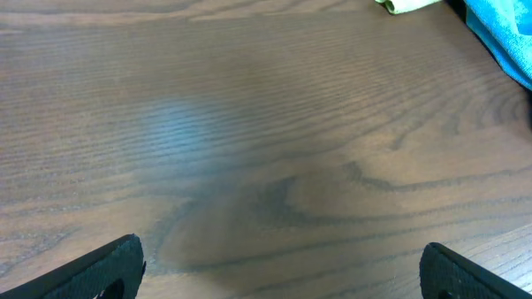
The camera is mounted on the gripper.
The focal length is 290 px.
To aim the arm at the blue cloth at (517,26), jog it 27.3 cm right and 7.3 cm up.
The blue cloth sits 32.9 cm from the camera.
